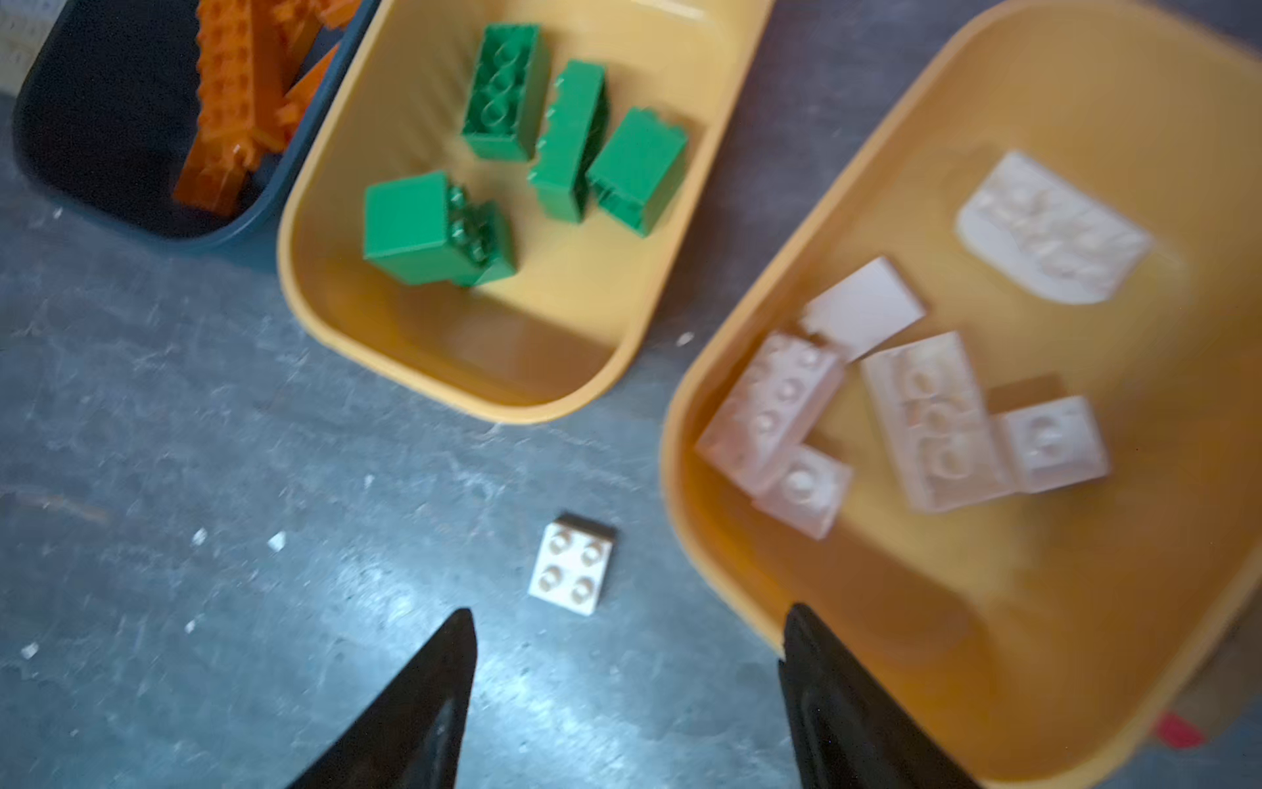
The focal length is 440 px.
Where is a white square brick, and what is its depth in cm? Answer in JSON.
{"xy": [574, 570], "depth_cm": 20.8}
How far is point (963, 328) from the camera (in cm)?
21.1
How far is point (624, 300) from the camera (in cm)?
23.2
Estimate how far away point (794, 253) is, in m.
0.16
